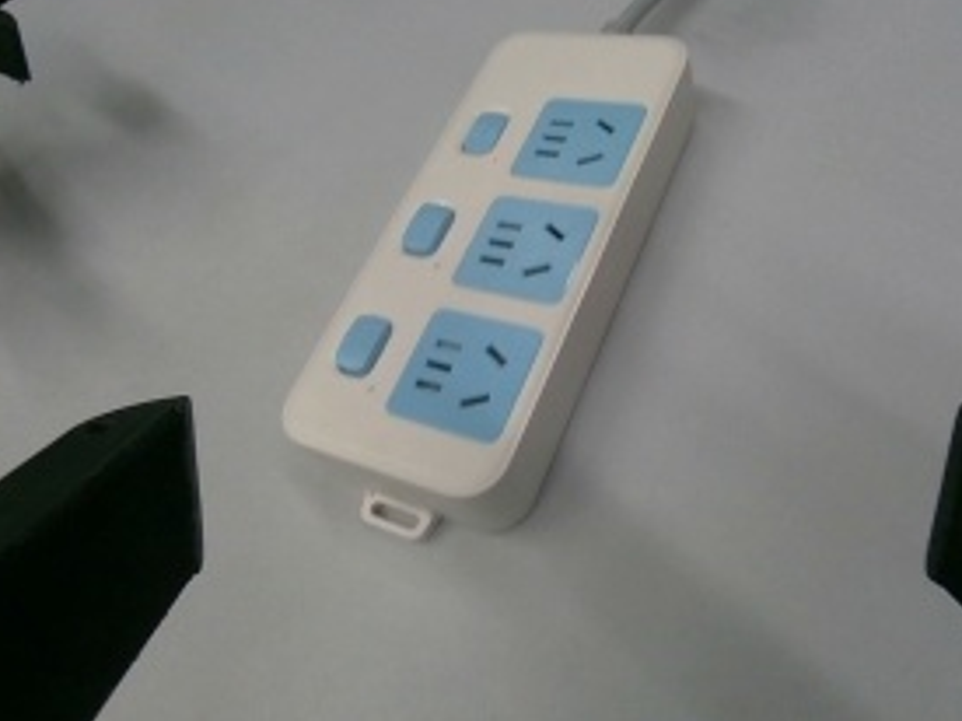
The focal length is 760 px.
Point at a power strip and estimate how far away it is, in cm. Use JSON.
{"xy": [446, 369], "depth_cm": 20.1}
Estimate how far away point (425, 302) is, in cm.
21.5
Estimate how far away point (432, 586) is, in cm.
20.4
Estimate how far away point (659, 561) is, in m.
0.189
